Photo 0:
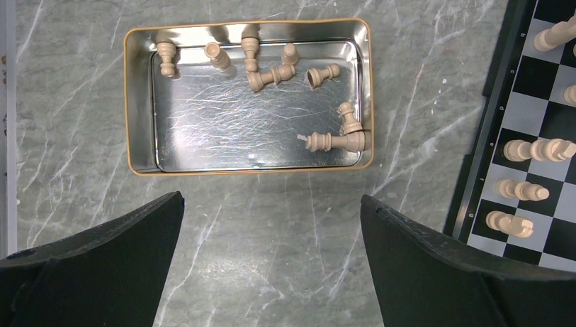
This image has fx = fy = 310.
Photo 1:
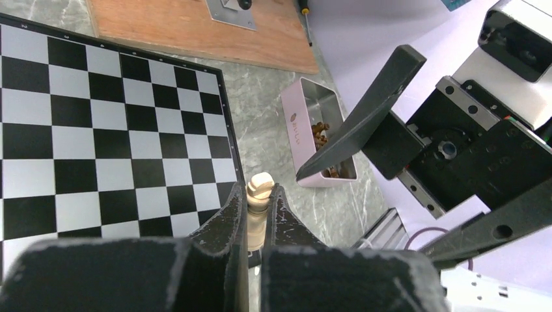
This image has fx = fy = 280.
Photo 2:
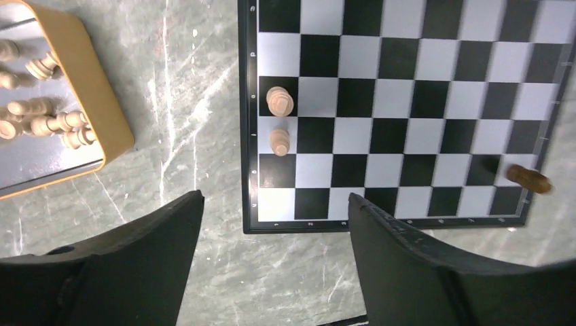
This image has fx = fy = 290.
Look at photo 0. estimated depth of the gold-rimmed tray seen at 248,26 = 24cm
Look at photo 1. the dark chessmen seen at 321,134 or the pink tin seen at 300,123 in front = the pink tin
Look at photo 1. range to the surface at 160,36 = 36cm
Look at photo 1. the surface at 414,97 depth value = 61cm
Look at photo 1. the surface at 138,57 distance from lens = 33cm
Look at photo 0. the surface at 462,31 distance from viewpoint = 28cm
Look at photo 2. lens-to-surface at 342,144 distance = 25cm
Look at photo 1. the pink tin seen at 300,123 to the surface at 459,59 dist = 35cm
